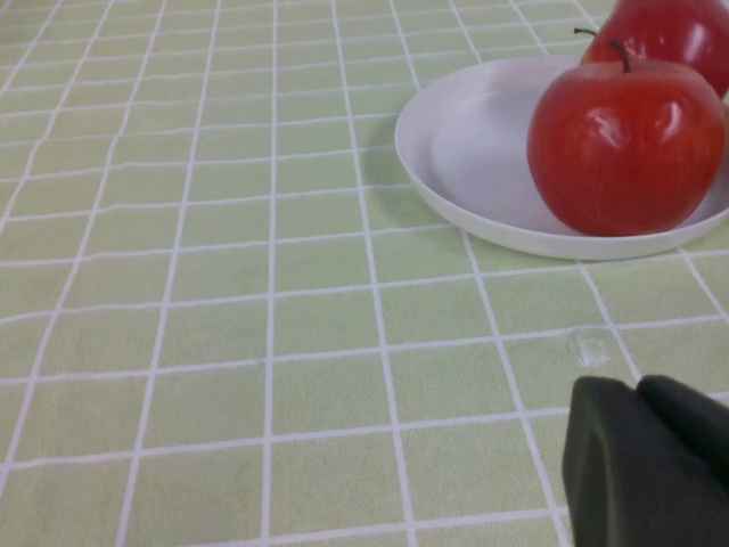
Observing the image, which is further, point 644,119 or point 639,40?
point 639,40

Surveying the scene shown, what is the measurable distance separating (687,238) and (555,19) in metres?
0.285

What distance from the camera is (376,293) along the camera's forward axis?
12.36 inches

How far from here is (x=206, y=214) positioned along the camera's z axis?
0.368 meters

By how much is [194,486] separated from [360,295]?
11.2 cm

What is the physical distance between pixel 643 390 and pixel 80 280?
0.290m

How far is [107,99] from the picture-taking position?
0.474m

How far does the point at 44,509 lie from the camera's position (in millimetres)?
242

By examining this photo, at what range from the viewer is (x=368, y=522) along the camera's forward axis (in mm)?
231

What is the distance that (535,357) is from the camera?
0.280 metres

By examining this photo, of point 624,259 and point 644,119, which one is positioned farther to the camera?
point 624,259

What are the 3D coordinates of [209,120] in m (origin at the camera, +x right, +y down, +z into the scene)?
(-0.097, -0.105, 0.445)

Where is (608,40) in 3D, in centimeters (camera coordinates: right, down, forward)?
(12.8, -12.5, 35.7)

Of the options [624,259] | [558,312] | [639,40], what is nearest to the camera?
[558,312]

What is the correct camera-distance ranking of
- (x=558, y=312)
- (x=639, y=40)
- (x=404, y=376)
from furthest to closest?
1. (x=639, y=40)
2. (x=558, y=312)
3. (x=404, y=376)

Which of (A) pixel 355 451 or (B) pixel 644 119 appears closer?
(A) pixel 355 451

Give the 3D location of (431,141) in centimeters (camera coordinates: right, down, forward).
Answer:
(4.1, -8.2, 40.2)

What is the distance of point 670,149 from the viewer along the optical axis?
281 mm

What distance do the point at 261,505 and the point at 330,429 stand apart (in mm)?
38

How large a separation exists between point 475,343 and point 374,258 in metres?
0.072

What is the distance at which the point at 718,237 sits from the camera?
12.91 inches

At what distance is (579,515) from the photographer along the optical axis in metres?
0.105

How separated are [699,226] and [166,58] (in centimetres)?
38.9
